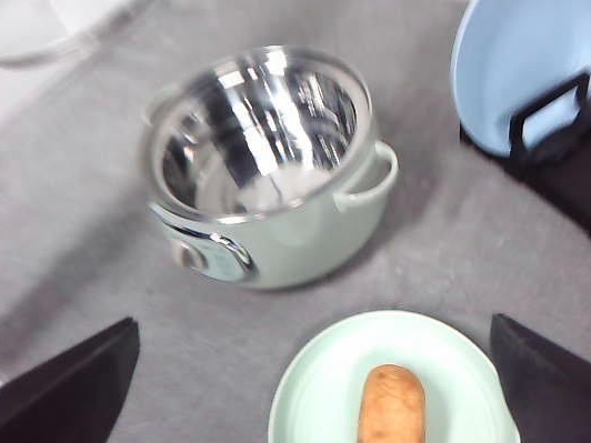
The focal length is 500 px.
> Is the spot at <196, 349> further away from the camera than the spot at <49, 233>?
A) No
B) Yes
A
> camera to the spot at <363, 32> distance pls
A) 78 centimeters
B) 35 centimeters
C) 7 centimeters
D) 16 centimeters
A
> Depth of the spot at <544, 9> from the viewer?
A) 100 centimeters
B) 51 centimeters
B
> Where along the depth axis is the spot at <582, 416>, counting from the camera?
A) 8 centimeters
B) 16 centimeters
A
> From where this photo was taken, how far away is the spot at <342, 149>?
A) 31 centimeters
B) 100 centimeters
C) 56 centimeters
C
> What's the depth of the spot at <534, 88> in this frame?
A) 54 centimeters
B) 26 centimeters
A
> I'm wondering how far the spot at <363, 32> is from the spot at <342, 149>.
A) 31 centimeters
B) 20 centimeters
A
